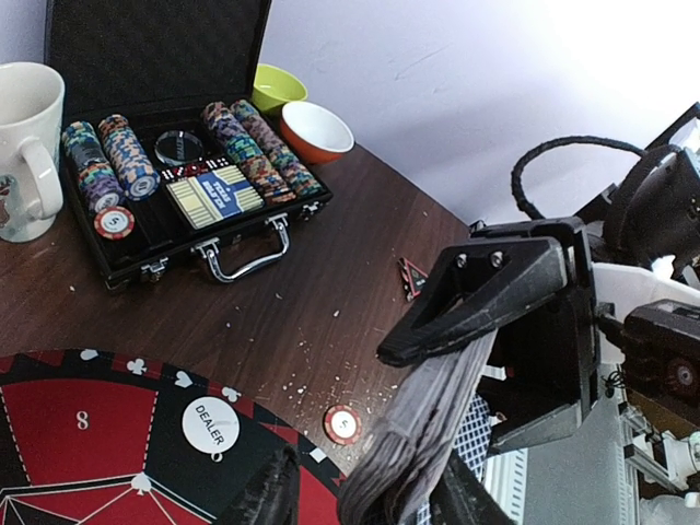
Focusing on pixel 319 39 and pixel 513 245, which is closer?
pixel 513 245

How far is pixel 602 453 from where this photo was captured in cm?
54.0

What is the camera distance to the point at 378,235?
20.77 inches

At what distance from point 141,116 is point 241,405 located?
1.119 ft

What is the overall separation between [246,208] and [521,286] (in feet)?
1.049

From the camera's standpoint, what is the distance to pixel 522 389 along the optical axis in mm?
163

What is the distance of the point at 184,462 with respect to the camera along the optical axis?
0.235 m

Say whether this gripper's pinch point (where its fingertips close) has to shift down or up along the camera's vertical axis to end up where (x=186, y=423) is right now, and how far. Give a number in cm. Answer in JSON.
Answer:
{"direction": "down", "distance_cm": 6.6}

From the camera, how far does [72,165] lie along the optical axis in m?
0.278

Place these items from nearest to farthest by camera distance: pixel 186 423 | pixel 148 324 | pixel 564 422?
pixel 564 422
pixel 186 423
pixel 148 324

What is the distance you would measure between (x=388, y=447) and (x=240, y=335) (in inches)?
10.58

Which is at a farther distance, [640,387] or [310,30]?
[310,30]

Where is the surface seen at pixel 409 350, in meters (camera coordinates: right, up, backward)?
(0.017, -0.026, -0.123)

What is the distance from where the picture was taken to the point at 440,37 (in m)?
0.539

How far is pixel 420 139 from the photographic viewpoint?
2.188 feet

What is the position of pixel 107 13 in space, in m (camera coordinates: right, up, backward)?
(-0.266, 0.273, -0.257)

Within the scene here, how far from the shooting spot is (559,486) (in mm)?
434

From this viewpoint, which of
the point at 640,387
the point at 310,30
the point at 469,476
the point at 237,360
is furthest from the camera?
the point at 310,30

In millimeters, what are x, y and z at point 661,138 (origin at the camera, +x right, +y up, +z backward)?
(374, 168, -332)

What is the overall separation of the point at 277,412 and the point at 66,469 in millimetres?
186

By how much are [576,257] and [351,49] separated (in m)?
0.614

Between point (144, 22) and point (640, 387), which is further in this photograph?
point (144, 22)

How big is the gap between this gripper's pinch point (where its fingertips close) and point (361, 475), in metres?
0.009

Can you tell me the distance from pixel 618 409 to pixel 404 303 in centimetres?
63.7

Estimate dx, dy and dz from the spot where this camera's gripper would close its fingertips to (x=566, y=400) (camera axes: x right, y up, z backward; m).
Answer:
(0.092, -0.006, -0.049)

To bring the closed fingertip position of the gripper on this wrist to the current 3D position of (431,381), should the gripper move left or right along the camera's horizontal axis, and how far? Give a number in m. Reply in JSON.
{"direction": "right", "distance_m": 0.021}

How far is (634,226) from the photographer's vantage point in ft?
0.542
